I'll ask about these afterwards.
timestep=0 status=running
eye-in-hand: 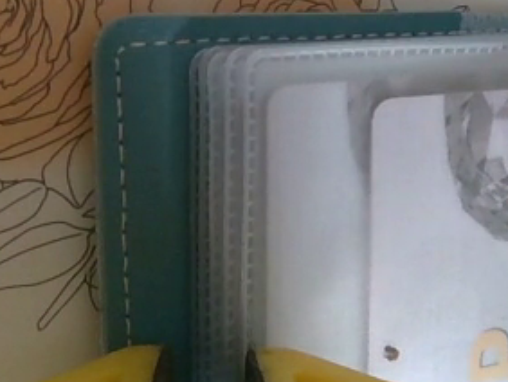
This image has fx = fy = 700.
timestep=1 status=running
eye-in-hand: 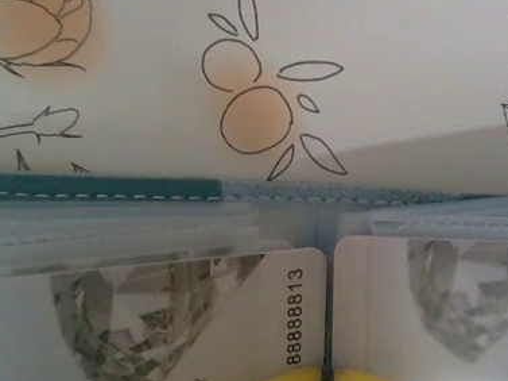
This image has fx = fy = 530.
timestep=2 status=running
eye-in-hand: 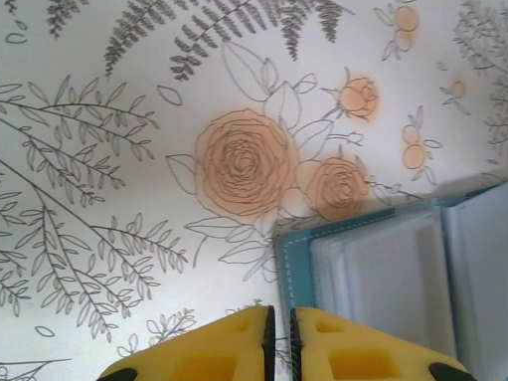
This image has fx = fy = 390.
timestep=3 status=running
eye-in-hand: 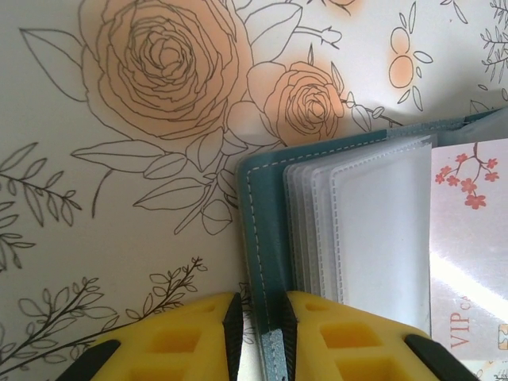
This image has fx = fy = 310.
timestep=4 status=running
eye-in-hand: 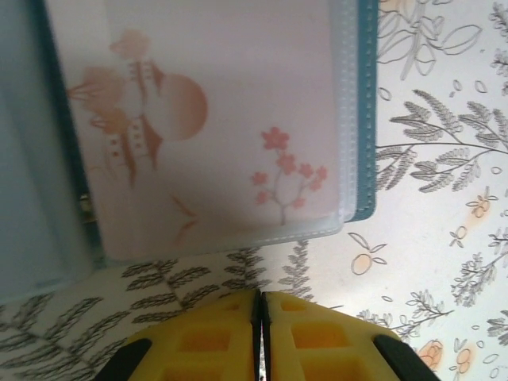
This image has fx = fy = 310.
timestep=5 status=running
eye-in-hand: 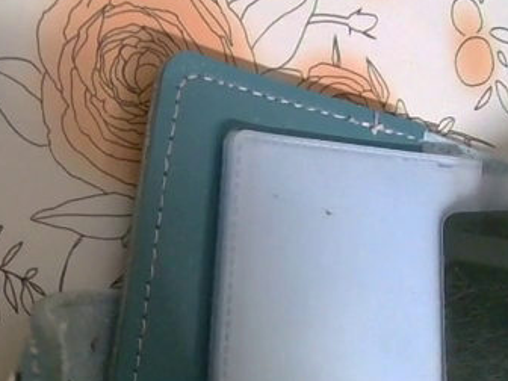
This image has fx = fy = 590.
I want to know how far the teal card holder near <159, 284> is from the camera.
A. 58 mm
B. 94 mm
B

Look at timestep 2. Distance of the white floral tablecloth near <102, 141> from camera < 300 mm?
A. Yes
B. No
A

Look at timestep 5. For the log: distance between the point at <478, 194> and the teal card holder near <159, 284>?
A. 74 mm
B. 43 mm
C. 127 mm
A

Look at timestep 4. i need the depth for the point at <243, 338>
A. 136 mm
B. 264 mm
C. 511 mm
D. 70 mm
D

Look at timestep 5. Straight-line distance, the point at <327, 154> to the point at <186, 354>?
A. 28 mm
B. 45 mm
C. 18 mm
B

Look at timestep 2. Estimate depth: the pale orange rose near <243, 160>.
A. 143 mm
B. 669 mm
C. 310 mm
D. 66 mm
A

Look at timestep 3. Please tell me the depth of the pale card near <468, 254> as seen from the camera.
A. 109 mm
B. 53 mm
A

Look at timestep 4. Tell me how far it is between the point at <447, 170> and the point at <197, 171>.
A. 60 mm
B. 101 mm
B

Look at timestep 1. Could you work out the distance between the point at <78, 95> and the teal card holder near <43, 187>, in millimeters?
17 mm

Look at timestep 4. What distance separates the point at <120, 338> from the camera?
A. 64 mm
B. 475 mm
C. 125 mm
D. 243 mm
A

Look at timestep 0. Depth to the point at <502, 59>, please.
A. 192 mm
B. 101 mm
B

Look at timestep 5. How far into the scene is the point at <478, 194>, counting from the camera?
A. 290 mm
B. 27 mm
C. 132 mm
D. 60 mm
C

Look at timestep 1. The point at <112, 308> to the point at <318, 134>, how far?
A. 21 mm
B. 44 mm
B

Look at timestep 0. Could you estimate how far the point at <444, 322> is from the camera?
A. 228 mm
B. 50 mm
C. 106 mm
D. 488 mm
C

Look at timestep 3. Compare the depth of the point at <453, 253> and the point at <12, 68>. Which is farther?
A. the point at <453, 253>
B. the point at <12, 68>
A

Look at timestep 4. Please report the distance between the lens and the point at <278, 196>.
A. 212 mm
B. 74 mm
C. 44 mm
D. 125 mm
B

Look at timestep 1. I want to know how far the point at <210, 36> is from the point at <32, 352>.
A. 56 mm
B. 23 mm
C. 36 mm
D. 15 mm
A

